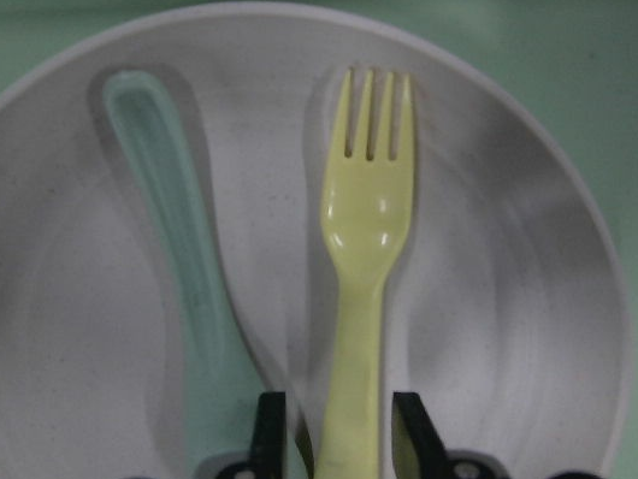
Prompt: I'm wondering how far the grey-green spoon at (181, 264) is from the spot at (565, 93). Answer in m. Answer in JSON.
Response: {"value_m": 0.122}

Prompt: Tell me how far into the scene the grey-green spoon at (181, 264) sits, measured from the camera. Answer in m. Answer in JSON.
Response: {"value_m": 0.161}

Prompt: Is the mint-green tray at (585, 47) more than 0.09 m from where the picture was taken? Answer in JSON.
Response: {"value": true}

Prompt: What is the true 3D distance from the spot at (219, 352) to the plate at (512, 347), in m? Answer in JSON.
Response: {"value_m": 0.088}

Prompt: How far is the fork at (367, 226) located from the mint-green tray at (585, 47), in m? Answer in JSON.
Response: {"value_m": 0.081}

